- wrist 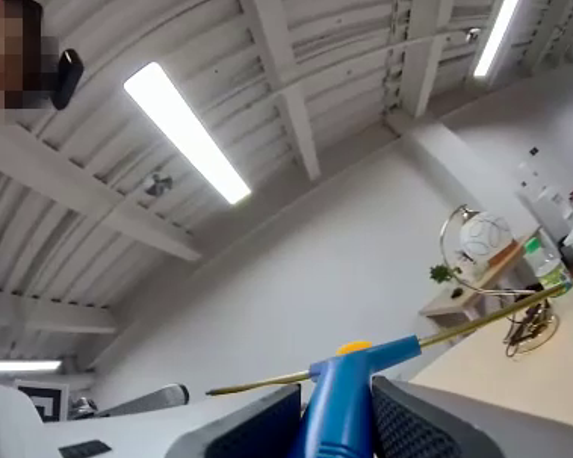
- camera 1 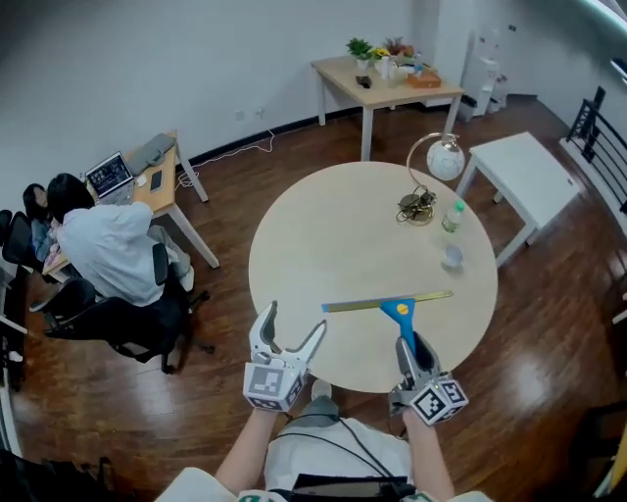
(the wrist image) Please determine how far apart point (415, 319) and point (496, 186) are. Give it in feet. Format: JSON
{"answer_ft": 6.4}
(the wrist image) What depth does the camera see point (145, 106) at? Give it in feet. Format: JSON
{"answer_ft": 3.5}
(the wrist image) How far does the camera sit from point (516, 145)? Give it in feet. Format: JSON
{"answer_ft": 7.9}
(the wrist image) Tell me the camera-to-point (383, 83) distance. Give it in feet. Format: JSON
{"answer_ft": 8.2}
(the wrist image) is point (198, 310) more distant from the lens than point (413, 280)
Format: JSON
{"answer": true}
